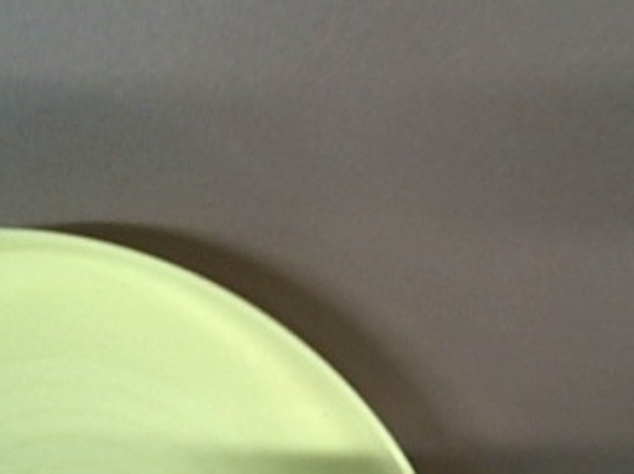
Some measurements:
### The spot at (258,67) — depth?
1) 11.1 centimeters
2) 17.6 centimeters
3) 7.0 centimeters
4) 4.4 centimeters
2

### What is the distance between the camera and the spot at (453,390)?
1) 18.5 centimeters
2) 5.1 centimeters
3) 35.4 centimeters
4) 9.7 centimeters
1

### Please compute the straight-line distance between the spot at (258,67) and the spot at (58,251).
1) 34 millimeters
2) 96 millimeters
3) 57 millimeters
3

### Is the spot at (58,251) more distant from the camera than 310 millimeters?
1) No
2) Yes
1

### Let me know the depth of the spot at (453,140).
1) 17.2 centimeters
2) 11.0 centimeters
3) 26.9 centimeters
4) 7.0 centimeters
1

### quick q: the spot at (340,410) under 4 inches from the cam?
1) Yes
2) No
2

